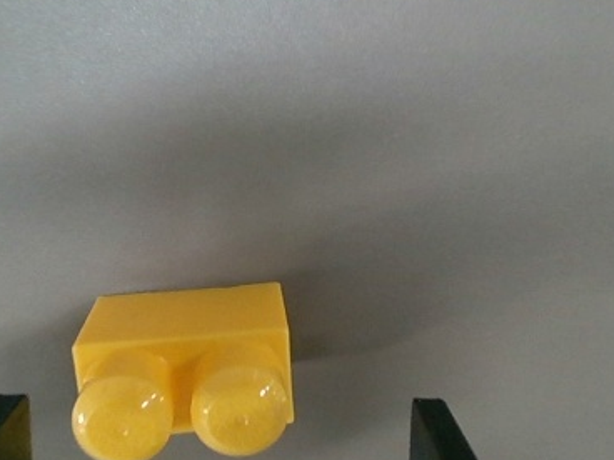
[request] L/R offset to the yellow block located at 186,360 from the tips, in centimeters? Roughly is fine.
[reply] Left: 1 centimeter.
